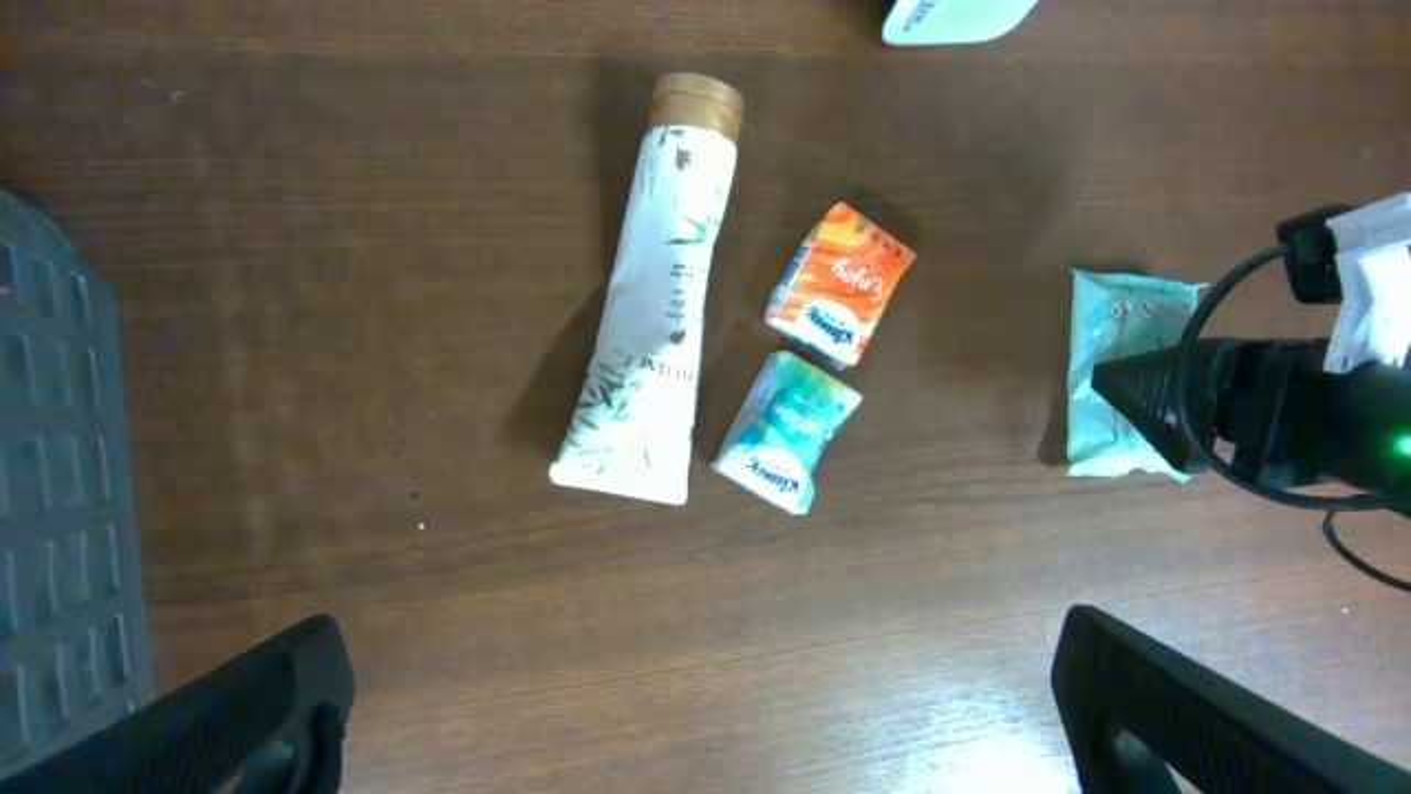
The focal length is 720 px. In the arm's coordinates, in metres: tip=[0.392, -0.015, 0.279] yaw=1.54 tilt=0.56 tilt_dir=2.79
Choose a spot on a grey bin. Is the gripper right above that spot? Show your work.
Grey bin: pixel (76, 653)
Where the gripper would land: (597, 502)
Gap right in the image ≈ -0.195 m
Gap up in the image ≈ -0.051 m
Image right, in the arm's axes = (cos(yaw), sin(yaw)) = (cos(1.54), sin(1.54)) = (0.031, 1.000)
Image up, in the arm's axes = (-sin(yaw), cos(yaw)) = (-1.000, 0.031)
Move = gap right × image right + gap up × image up = -0.195 × (0.031, 1.000) + (-0.051) × (-1.000, 0.031) = (0.045, -0.197) m
Goal = tip + move = (0.392, -0.015) + (0.045, -0.197) = (0.437, -0.212) m
Distance to move = √(0.045² + (-0.197)²) = 0.202 m
Lined up (within 0.02 m)? 0.202 ≥ 0.02, so no
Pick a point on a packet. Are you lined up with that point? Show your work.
Packet: pixel (796, 409)
Where the gripper would land: (597, 502)
Gap right in the image ≈ 0.098 m
Gap up in the image ≈ 0.049 m
Image right, in the arm's axes = (cos(yaw), sin(yaw)) = (cos(1.54), sin(1.54)) = (0.031, 1.000)
Image up, in the arm's axes = (-sin(yaw), cos(yaw)) = (-1.000, 0.031)
Move = gap right × image right + gap up × image up = 0.098 × (0.031, 1.000) + 0.049 × (-1.000, 0.031) = (-0.046, 0.100) m
Goal = tip + move = (0.392, -0.015) + (-0.046, 0.100) = (0.346, 0.085) m
Distance to move = √((-0.046)² + 0.100²) = 0.110 m
Lined up (within 0.02 m)? 0.110 ≥ 0.02, so no
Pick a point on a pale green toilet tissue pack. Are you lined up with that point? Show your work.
Pale green toilet tissue pack: pixel (1134, 309)
Where the gripper would land: (597, 502)
Gap right in the image ≈ 0.325 m
Gap up in the image ≈ 0.117 m
Image right, in the arm's axes = (cos(yaw), sin(yaw)) = (cos(1.54), sin(1.54)) = (0.031, 1.000)
Image up, in the arm's axes = (-sin(yaw), cos(yaw)) = (-1.000, 0.031)
Move = gap right × image right + gap up × image up = 0.325 × (0.031, 1.000) + 0.117 × (-1.000, 0.031) = (-0.107, 0.329) m
Goal = tip + move = (0.392, -0.015) + (-0.107, 0.329) = (0.285, 0.314) m
Distance to move = √((-0.107)² + 0.329²) = 0.346 m
Lined up (within 0.02 m)? 0.346 ≥ 0.02, so no
